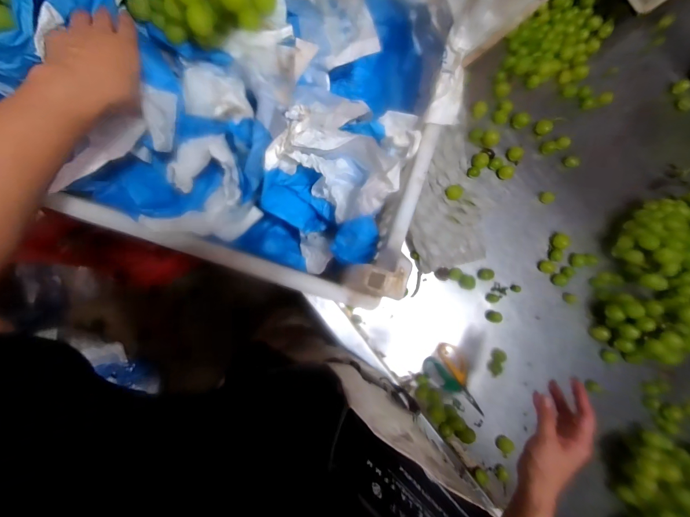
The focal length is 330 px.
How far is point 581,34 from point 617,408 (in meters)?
0.69

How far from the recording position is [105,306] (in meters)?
1.35

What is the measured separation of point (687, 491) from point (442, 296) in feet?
1.56

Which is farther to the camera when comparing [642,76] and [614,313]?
[642,76]

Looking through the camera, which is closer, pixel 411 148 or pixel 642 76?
pixel 411 148

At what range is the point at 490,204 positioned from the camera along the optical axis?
0.61 metres

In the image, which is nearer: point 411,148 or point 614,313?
point 411,148

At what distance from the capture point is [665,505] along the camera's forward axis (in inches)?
20.87

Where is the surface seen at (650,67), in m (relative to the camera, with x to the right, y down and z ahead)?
(0.590, -0.368, 0.627)

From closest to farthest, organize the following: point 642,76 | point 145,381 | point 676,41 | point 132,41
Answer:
point 132,41 → point 642,76 → point 676,41 → point 145,381

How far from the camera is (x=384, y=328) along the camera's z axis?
1.924 feet

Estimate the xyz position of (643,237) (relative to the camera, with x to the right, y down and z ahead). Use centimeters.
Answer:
(51.4, -3.6, 56.0)

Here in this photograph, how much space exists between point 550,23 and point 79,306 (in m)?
1.80

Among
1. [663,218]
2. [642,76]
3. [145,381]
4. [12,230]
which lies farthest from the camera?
[145,381]

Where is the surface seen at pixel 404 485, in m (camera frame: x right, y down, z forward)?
(0.040, 0.154, 0.221)

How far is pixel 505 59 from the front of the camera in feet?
2.04

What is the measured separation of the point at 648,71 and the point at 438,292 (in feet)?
1.94

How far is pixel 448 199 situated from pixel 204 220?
412 mm

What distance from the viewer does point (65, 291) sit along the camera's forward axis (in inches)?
49.73

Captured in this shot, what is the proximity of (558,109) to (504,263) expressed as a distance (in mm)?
334

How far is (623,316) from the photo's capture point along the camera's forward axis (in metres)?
0.55

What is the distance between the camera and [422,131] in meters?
0.37

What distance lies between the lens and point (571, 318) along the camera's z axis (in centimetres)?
61.1
